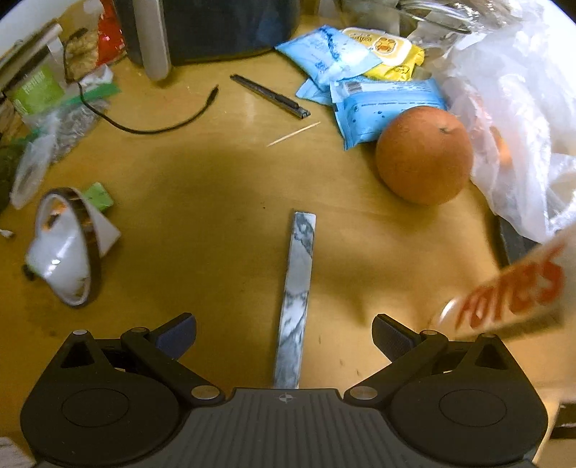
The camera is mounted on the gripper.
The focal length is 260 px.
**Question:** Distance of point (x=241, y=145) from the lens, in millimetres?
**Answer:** 225

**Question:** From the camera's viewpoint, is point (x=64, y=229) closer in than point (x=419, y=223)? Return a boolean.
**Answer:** true

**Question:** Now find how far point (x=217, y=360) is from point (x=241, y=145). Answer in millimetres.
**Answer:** 176

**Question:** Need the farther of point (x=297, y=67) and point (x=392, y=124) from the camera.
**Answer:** point (x=297, y=67)

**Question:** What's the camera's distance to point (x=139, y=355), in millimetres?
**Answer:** 67

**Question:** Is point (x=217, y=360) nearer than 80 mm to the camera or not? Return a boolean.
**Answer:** false

